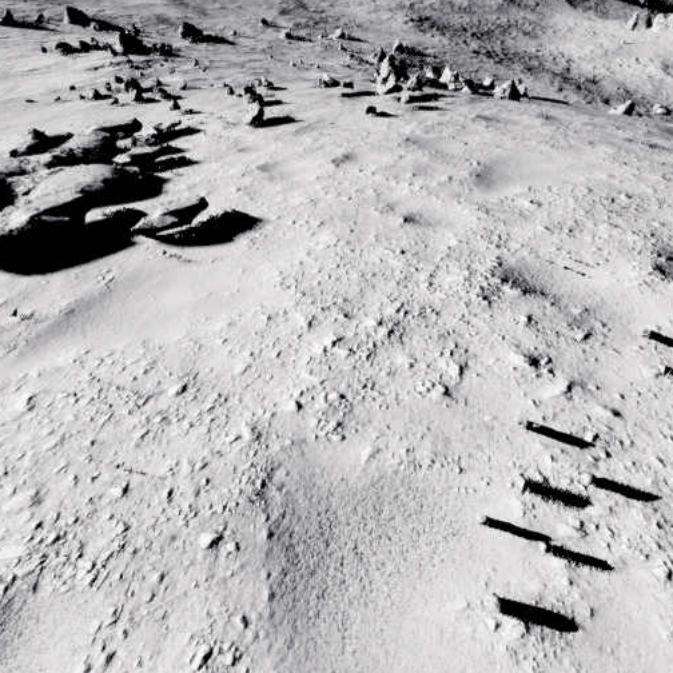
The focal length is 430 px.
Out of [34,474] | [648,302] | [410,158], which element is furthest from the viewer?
[410,158]

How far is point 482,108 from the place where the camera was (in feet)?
27.2

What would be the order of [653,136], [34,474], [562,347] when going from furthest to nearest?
1. [653,136]
2. [562,347]
3. [34,474]

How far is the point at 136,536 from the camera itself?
171 centimetres

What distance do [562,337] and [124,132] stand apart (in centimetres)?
851

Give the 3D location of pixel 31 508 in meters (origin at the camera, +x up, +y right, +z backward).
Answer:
(-0.74, -1.30, -1.89)

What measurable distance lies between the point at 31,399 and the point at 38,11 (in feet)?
192

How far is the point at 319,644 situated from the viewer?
1.31m

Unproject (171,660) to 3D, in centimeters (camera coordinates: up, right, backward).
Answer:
(-101, -51, -134)

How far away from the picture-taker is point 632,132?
627 centimetres

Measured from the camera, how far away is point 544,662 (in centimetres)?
118

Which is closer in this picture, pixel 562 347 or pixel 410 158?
pixel 562 347

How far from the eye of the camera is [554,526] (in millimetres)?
1489

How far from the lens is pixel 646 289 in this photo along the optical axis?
2590mm

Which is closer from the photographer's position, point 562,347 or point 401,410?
point 401,410

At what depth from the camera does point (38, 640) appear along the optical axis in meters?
1.45

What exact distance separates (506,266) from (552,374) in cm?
118

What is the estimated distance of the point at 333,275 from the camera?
10.7 feet

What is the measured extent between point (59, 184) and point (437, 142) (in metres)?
4.92

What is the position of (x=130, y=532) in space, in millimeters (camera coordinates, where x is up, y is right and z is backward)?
(-778, -814, -1727)

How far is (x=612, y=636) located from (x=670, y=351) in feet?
5.01

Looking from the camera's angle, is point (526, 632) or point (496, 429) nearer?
point (526, 632)

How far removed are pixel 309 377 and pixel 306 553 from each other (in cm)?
98
